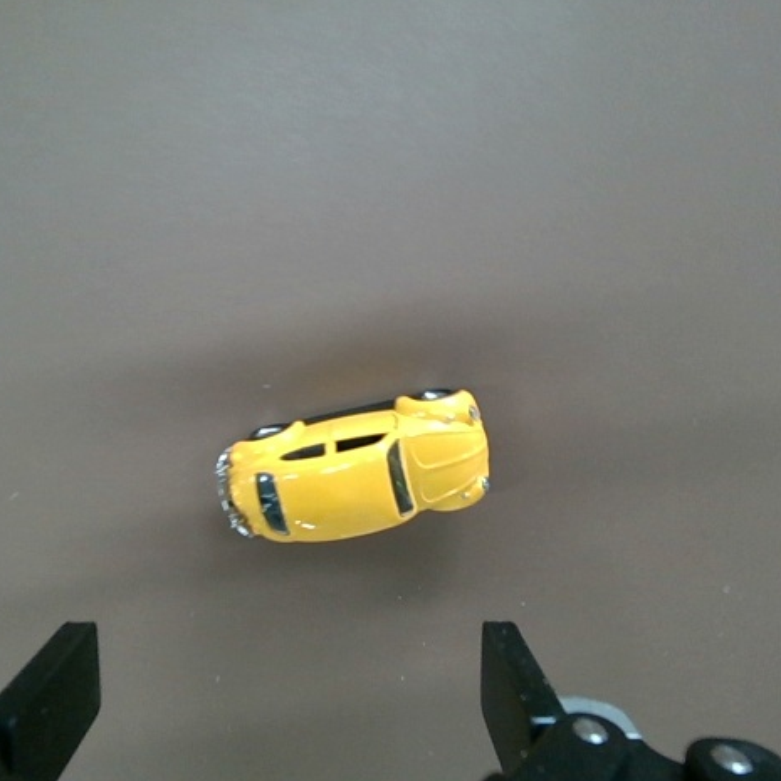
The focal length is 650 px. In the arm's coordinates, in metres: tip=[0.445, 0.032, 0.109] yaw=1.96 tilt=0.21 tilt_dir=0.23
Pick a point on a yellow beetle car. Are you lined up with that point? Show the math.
Yellow beetle car: at (345, 472)
Where the gripper would land: (311, 493)
Offset right in the picture ≈ 0.012 m
Offset up in the picture ≈ 0.008 m
Picture right, in the arm's axes = (cos(yaw), sin(yaw)) = (cos(1.96), sin(1.96)) = (-0.379, 0.925)
Picture up, in the arm's axes = (-sin(yaw), cos(yaw)) = (-0.925, -0.379)
Move = offset right × picture right + offset up × picture up = 0.012 × (-0.379, 0.925) + 0.008 × (-0.925, -0.379) = (-0.012, 0.008) m
Goal = tip + move = (0.445, 0.032) + (-0.012, 0.008) = (0.433, 0.040) m
Distance to move = √((-0.012)² + 0.008²) = 0.014 m
Lined up (within 0.02 m)? 0.014 < 0.02, so yes
